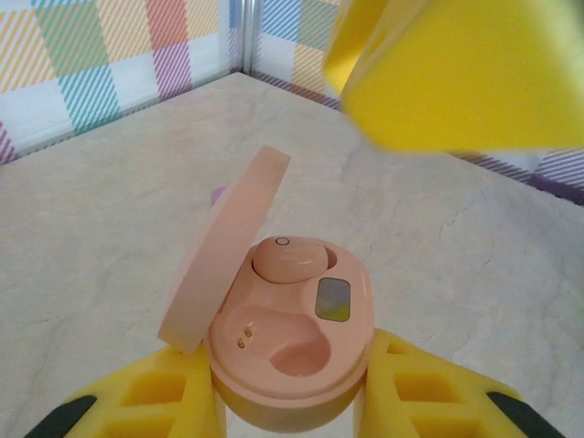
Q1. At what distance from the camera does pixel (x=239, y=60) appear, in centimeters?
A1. About 83.2 cm.

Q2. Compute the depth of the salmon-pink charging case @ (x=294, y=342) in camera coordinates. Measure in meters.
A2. Depth: 0.081 m.

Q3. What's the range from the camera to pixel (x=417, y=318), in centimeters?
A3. Depth: 37.0 cm.

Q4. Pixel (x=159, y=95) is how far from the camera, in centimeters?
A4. I'd say 67.6 cm.

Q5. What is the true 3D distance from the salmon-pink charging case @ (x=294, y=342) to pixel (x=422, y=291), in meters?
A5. Around 0.354 m, point to point.

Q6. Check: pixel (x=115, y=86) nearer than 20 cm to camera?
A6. no

